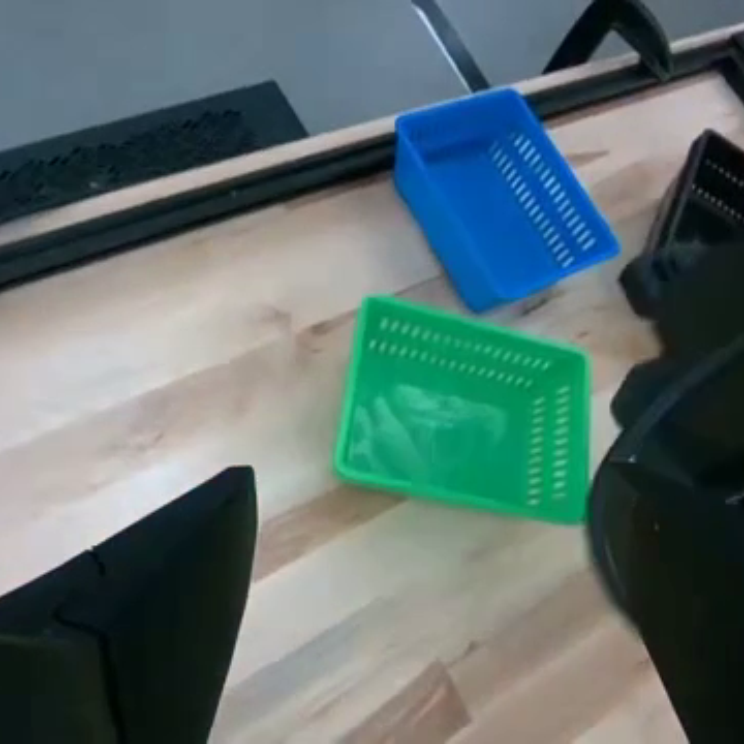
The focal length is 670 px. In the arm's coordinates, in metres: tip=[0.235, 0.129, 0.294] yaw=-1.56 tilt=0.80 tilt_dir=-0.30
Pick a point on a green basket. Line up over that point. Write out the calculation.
Green basket: at (466, 430)
Going straight down, the gripper lands at: (229, 613)
Gap right in the picture ~ 0.149 m
Gap up in the picture ~ 0.120 m
Picture right, in the arm's axes = (cos(yaw), sin(yaw)) = (cos(-1.56), sin(-1.56)) = (0.011, -1.000)
Picture up, in the arm's axes = (-sin(yaw), cos(yaw)) = (1.000, 0.011)
Move = gap right * picture right + gap up * picture up = 0.149 * (0.011, -1.000) + 0.120 * (1.000, 0.011) = (0.122, -0.148) m
New position = tip + move = (0.235, 0.129) + (0.122, -0.148) = (0.357, -0.019) m
Length of the move = sqrt(0.122**2 + (-0.148)**2) = 0.192 m
Lined up already (within 0.02 m)? 0.192 >= 0.02, so no
